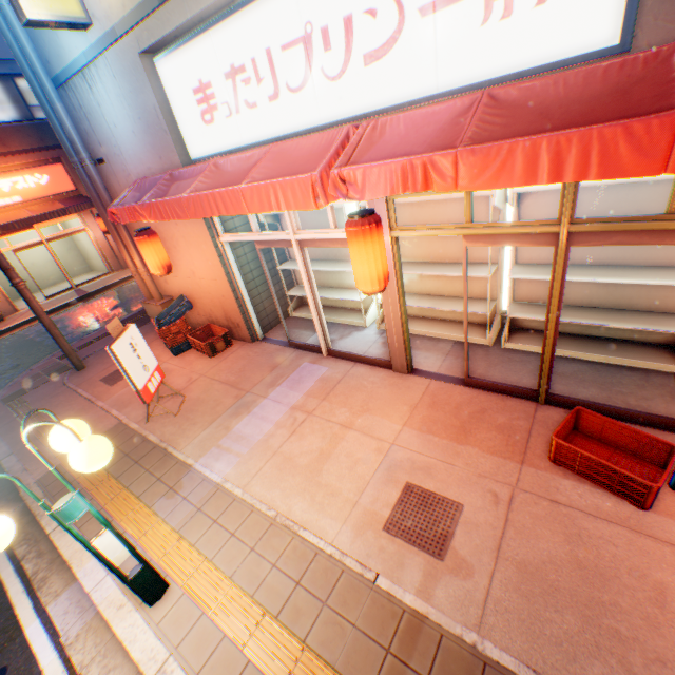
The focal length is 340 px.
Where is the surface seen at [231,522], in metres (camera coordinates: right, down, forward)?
(-1.30, 2.27, 4.14)

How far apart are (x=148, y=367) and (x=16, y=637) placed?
11.8 feet

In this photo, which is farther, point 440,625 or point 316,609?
point 316,609

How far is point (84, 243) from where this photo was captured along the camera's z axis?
58.9ft

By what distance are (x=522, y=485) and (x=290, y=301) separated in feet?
21.4

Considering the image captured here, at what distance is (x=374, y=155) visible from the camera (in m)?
3.41

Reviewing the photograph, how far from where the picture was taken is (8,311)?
14.6 m

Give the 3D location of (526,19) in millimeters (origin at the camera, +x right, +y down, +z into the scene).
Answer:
(1632, -2742, 2910)

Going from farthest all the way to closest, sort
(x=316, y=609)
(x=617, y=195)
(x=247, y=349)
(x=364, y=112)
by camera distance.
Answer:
(x=247, y=349)
(x=617, y=195)
(x=364, y=112)
(x=316, y=609)

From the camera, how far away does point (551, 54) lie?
2.94 meters

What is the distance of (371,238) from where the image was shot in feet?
12.7

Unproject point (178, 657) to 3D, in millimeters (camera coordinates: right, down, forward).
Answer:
(-1455, 2934, 3094)

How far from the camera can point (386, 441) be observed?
15.4ft

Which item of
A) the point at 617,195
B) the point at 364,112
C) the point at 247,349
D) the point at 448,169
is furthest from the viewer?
the point at 247,349

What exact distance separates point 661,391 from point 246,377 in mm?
6557

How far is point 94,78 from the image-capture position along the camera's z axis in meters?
6.10

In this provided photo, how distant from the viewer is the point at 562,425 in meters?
3.93

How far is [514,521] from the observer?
349 cm

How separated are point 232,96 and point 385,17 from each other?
254 centimetres

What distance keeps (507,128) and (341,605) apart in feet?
14.5

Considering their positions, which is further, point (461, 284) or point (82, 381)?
point (82, 381)

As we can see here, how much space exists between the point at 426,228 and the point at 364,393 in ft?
9.09

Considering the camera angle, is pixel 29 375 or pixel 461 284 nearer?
pixel 461 284
